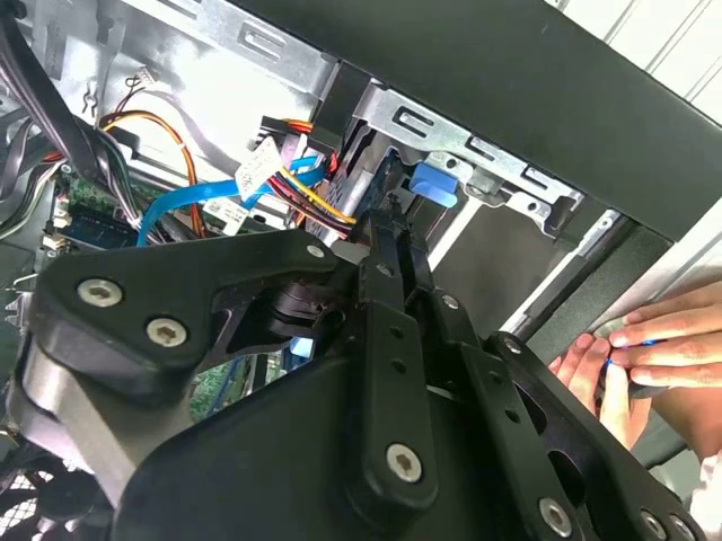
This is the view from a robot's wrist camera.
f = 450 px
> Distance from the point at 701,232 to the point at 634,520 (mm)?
They're about 382 mm apart.
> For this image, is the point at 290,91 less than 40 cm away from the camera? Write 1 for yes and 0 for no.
1
